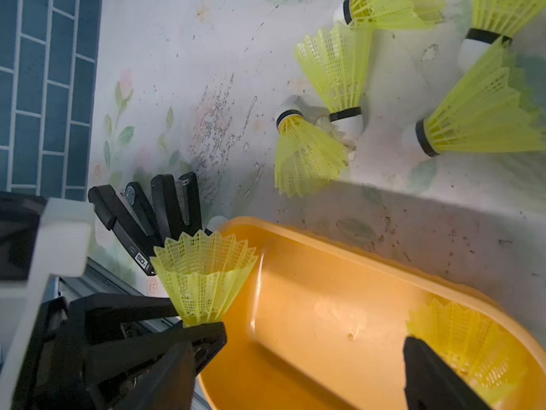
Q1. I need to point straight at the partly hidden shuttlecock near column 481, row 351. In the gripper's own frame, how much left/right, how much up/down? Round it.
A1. Right: 13 cm, down: 9 cm.

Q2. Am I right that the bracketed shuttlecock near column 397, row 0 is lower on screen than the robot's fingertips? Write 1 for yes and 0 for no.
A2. 0.

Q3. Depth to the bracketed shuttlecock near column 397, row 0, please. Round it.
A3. 19 cm.

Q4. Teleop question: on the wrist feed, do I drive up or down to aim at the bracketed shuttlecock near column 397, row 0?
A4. Up.

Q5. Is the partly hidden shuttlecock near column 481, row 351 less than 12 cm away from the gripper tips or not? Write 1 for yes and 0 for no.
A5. 0

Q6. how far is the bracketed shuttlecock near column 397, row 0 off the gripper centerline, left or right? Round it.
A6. Right: 7 cm.

